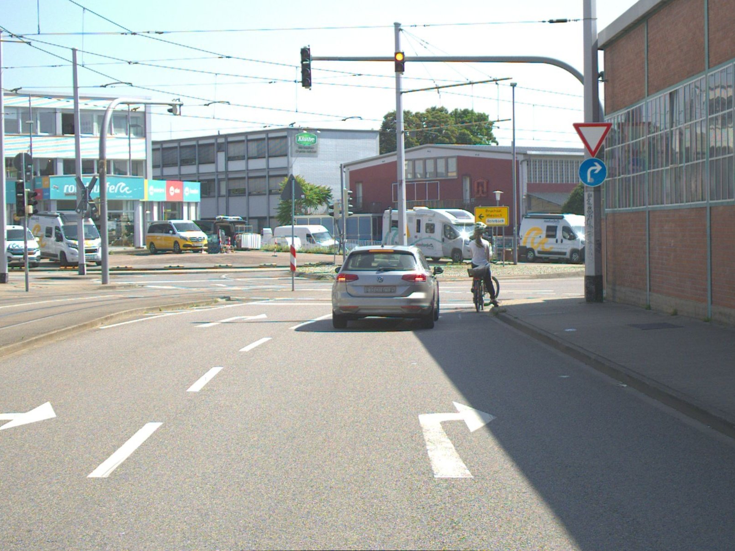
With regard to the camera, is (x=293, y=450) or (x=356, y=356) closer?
(x=293, y=450)

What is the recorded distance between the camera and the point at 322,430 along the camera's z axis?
13.0 m

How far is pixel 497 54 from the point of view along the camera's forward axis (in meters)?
42.2

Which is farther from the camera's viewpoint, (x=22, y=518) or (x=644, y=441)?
(x=644, y=441)

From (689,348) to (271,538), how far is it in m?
12.8

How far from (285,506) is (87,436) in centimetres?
362

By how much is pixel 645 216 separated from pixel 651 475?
68.3 feet

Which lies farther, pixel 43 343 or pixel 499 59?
pixel 499 59

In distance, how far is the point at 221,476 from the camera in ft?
33.6

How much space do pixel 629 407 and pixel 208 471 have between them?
5.38 meters

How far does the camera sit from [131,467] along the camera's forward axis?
1070cm

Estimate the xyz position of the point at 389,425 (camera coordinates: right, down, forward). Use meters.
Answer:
(0.18, 1.25, 13.14)

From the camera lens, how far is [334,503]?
30.5 feet

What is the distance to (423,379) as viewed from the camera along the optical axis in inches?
686

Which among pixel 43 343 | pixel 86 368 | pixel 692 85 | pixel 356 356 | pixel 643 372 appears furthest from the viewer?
pixel 692 85

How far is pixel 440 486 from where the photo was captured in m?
10.0

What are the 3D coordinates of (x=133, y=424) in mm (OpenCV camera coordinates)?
(-1976, 1252, 13316)

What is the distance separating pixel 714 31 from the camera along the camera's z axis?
80.4ft

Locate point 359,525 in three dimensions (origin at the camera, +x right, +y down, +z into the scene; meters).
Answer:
(-0.04, 1.35, 8.55)

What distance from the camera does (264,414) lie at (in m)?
14.1

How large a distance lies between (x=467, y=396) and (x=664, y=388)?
194cm

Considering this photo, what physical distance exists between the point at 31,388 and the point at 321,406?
370 cm

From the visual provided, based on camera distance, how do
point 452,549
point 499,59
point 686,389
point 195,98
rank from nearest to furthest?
point 452,549 → point 686,389 → point 499,59 → point 195,98
